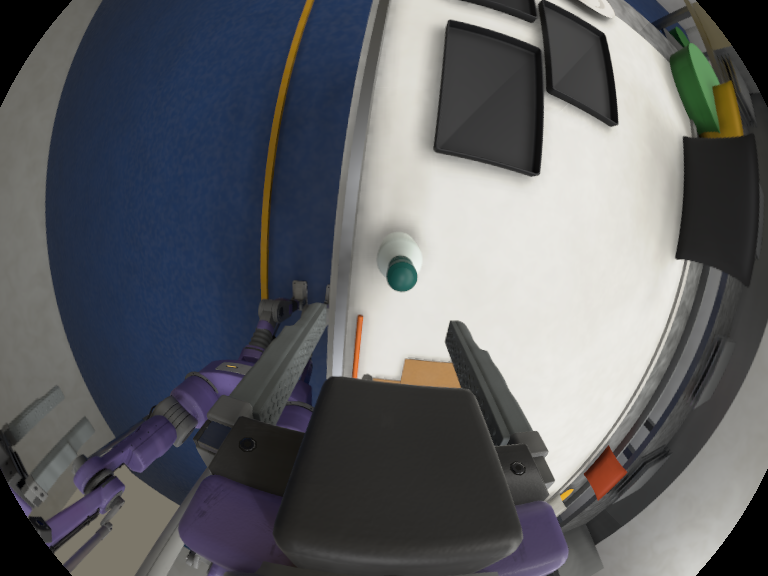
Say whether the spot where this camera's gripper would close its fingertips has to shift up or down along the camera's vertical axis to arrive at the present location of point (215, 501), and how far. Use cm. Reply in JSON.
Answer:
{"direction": "down", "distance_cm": 1.8}

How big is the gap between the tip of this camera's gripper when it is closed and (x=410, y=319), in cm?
32.9

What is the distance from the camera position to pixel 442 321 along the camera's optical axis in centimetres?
49.0

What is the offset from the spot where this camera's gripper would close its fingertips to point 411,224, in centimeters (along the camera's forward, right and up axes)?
(26.9, 4.6, 13.5)

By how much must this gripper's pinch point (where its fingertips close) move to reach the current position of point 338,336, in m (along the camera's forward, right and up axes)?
(0.309, -0.089, -0.069)

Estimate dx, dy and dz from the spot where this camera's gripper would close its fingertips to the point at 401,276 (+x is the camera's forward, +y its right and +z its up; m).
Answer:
(0.099, 0.016, 0.036)

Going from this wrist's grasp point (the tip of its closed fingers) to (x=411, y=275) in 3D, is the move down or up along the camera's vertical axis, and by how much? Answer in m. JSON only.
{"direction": "up", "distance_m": 0.037}

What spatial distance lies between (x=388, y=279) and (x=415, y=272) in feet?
0.098

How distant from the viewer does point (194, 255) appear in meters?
1.382

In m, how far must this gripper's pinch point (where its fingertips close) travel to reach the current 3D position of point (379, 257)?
0.199

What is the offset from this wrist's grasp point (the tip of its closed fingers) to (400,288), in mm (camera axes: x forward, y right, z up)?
(106, 16, 23)

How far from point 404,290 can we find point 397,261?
1.27 inches

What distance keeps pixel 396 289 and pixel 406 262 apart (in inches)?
1.23

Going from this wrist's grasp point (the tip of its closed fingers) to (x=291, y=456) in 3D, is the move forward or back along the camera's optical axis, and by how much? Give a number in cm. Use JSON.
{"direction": "back", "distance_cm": 12.0}

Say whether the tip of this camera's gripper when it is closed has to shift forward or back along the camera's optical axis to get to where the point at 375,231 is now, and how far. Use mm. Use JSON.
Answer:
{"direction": "forward", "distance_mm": 275}

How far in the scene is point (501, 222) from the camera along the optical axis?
0.427m

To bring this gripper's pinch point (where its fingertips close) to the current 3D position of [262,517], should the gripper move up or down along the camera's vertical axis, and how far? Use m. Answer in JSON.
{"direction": "down", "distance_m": 0.019}

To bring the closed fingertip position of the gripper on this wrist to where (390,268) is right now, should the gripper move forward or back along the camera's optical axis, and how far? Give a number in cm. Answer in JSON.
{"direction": "forward", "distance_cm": 10.5}

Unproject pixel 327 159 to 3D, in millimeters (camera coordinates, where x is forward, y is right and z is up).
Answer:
(1205, -297, 674)

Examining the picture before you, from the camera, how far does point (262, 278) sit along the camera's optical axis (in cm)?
138.4
